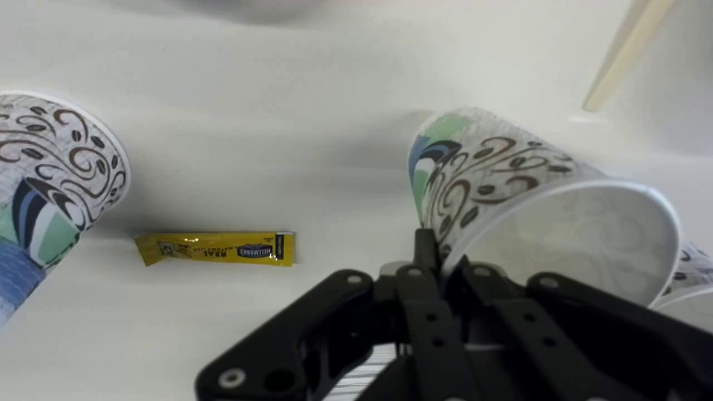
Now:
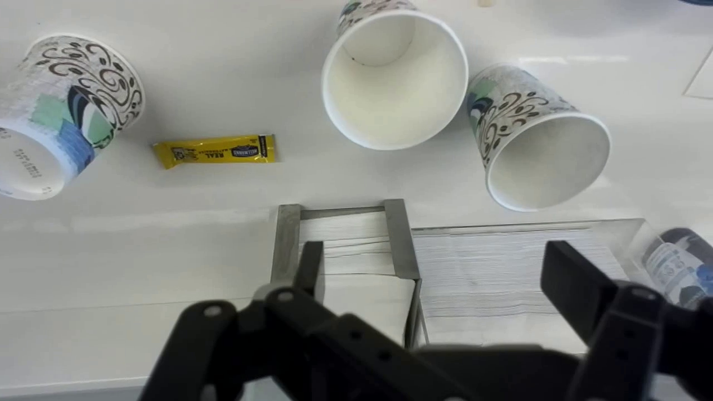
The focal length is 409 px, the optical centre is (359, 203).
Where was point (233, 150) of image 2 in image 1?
[239, 249]
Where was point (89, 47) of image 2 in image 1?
[59, 114]
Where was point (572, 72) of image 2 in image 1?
[674, 189]
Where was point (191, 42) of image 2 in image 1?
[205, 117]
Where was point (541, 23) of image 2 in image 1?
[654, 133]
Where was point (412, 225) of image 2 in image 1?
hidden
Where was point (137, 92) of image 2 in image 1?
[120, 174]
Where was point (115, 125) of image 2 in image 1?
[82, 226]
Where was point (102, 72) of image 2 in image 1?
[74, 153]
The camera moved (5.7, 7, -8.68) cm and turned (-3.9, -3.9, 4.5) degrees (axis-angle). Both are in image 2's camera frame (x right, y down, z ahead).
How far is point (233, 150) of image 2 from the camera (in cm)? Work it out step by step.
Match in image 1: (239, 249)
Lens distortion: small
Without the rotation = (239, 249) rotated by (3.9, 3.9, -4.5) degrees = (272, 228)
Shift in y = 228 - 150 = 78 px
Pixels from centre = 228 - 203 = 25 px
Depth = (focal length * move down - pixels from centre * move ahead) / shift = (409 * 7 - 25 * (-8.68)) / 78 = (2863 - (-217)) / 78 = 3080 / 78 = 39.5 cm
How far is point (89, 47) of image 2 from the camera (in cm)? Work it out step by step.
Match in image 1: (59, 114)
Lens distortion: small
Without the rotation = (59, 114) rotated by (3.9, 3.9, -4.5) degrees = (89, 111)
Shift in y = 111 - 47 = 64 px
Pixels from centre = 111 - 203 = -92 px
Depth = (focal length * move down - pixels from centre * move ahead) / shift = (409 * 7 - (-92) * (-8.68)) / 64 = (2863 - 798.56) / 64 = 2064.44 / 64 = 32.3 cm
